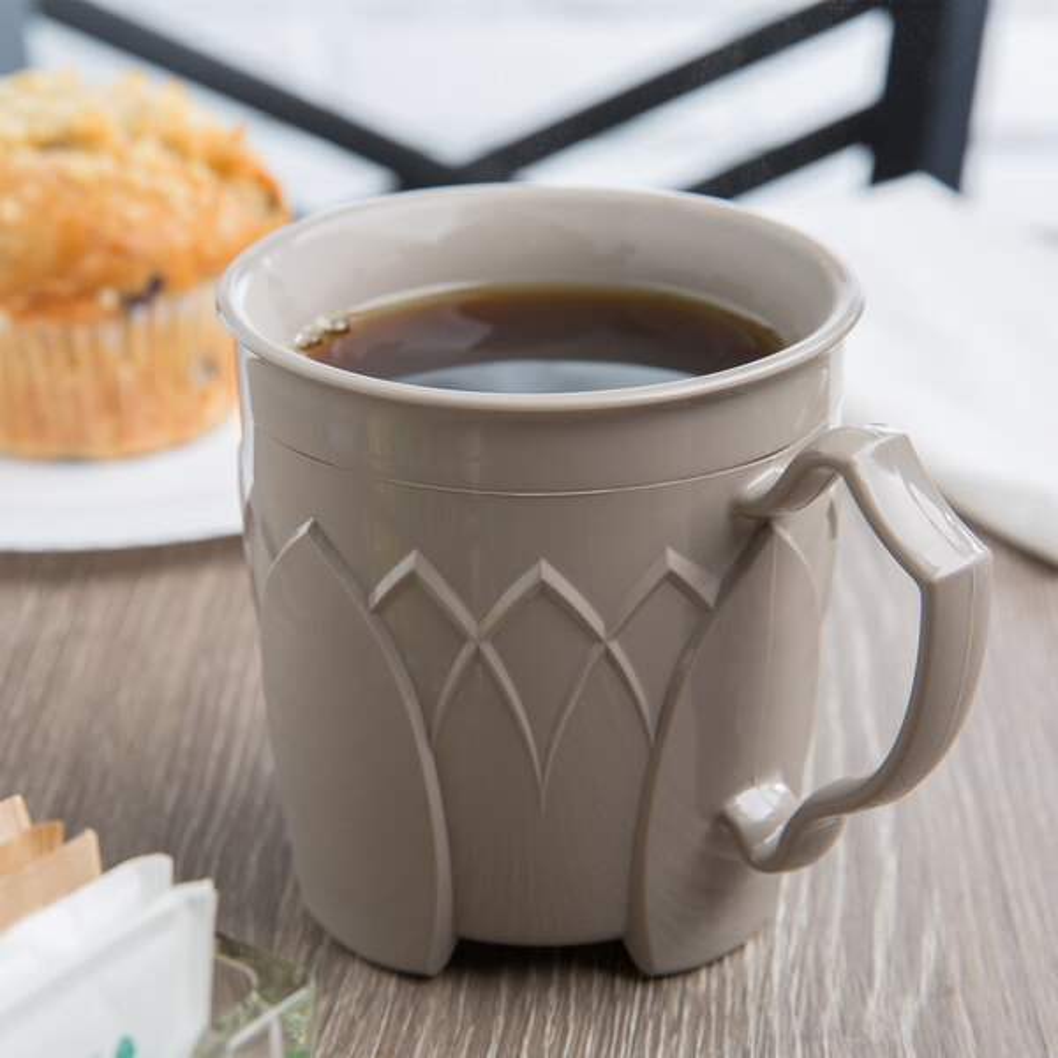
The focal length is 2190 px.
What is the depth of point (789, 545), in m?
0.292
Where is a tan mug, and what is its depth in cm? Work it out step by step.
Pixel: (565, 588)
Endpoints: (506, 186), (644, 968)
Size in the image = √((644 - 506)² + (968 - 186)²) = 794 px
Real size ≈ 10.7 cm
Distance from the camera = focal length × real size / size in the image = 2190 × 10.7 / 794 = 29.5 cm
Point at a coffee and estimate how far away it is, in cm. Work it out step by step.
Pixel: (538, 337)
Endpoints: (298, 341), (778, 337)
Size in the image = √((778 - 298)² + (341 - 337)²) = 480 px
Real size ≈ 7.2 cm
Distance from the camera = focal length × real size / size in the image = 2190 × 7.2 / 480 = 32.9 cm
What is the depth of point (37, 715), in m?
0.374
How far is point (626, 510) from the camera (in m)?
0.279
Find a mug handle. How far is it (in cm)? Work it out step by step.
Pixel: (940, 635)
Endpoints: (817, 857), (905, 434)
Size in the image = √((905 - 817)² + (857 - 434)²) = 432 px
Real size ≈ 5.4 cm
Distance from the camera = focal length × real size / size in the image = 2190 × 5.4 / 432 = 27.4 cm
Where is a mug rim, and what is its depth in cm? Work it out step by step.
Pixel: (572, 399)
Endpoints: (217, 309), (857, 314)
Size in the image = √((857 - 217)² + (314 - 309)²) = 640 px
Real size ≈ 8.1 cm
Distance from the camera = focal length × real size / size in the image = 2190 × 8.1 / 640 = 27.7 cm
